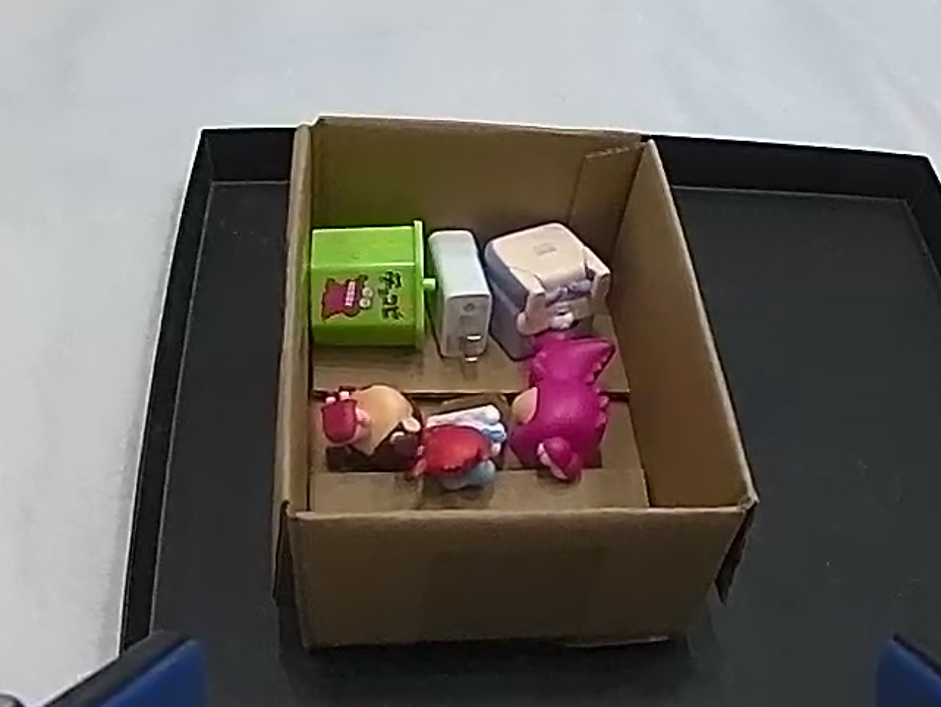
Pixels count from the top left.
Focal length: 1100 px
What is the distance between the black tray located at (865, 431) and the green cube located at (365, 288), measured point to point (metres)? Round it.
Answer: 0.24 m.
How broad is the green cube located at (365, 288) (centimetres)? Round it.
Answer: 5 cm.
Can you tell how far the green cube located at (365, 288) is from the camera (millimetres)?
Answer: 453 mm.
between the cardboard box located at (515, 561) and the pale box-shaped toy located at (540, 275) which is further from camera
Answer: The pale box-shaped toy.
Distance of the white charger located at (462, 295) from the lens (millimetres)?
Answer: 464 mm.
